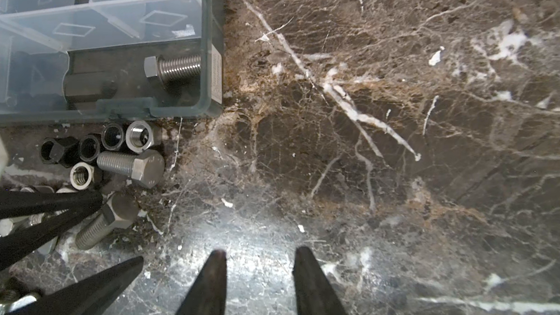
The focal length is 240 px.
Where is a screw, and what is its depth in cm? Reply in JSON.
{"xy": [144, 166], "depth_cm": 17.4}
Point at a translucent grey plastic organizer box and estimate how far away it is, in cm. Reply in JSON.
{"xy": [15, 11], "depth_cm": 17.7}
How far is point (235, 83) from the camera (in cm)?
19.5
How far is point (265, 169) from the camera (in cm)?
18.4
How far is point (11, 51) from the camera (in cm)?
17.2
